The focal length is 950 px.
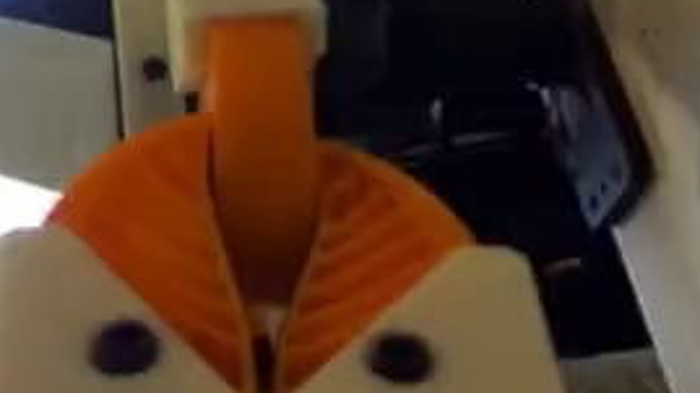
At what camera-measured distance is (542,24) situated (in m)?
0.443

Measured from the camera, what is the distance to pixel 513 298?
0.156 m

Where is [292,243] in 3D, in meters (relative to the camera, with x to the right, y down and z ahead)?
(-0.010, 0.008, 0.170)

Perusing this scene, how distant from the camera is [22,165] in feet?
1.117

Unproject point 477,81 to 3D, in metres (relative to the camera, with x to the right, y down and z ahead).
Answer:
(0.059, -0.054, 0.451)

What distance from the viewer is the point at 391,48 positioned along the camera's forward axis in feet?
1.443

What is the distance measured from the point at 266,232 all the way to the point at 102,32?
22.4 cm

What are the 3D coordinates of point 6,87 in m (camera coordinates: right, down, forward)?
(-0.126, -0.040, 0.336)

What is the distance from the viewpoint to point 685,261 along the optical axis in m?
0.401

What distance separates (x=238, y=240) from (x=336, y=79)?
230mm

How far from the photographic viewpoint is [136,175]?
0.547 feet

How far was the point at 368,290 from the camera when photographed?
6.24 inches

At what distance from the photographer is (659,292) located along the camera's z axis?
0.435 meters

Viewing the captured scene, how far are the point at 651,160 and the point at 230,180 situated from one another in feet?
0.919

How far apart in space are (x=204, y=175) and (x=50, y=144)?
0.186 meters

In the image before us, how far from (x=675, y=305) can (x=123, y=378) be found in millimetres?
328

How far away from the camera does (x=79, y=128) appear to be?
33.3 cm
